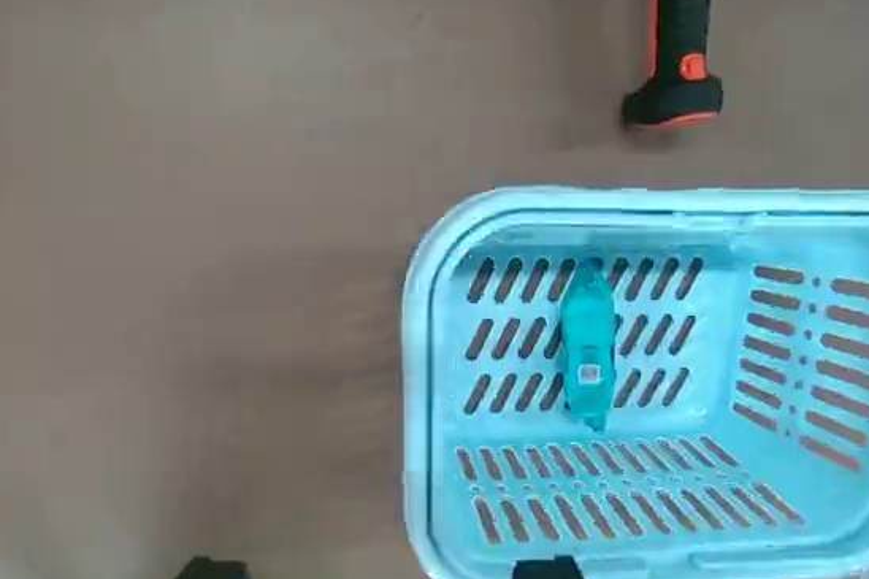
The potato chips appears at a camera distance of 18 in.
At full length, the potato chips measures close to 5 in.
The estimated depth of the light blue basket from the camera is 13 in.
